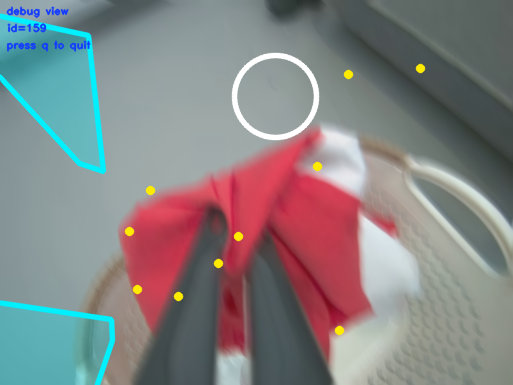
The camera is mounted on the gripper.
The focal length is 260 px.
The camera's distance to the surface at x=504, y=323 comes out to 21.5cm.
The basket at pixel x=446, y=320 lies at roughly 26.9cm from the camera.
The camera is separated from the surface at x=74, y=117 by 42.8cm.
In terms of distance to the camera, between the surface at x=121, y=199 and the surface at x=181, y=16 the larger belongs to the surface at x=181, y=16.
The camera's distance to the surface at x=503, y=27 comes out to 26.5cm.
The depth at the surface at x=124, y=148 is 40.7cm.
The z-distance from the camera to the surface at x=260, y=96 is 44.4cm.
